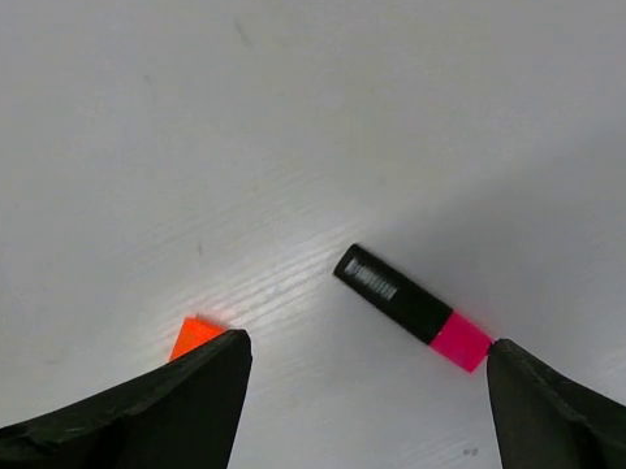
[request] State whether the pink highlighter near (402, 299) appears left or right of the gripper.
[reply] It's right for the pink highlighter near (402, 299).
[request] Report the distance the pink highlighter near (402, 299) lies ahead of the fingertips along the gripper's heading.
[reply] About 4.1 inches.
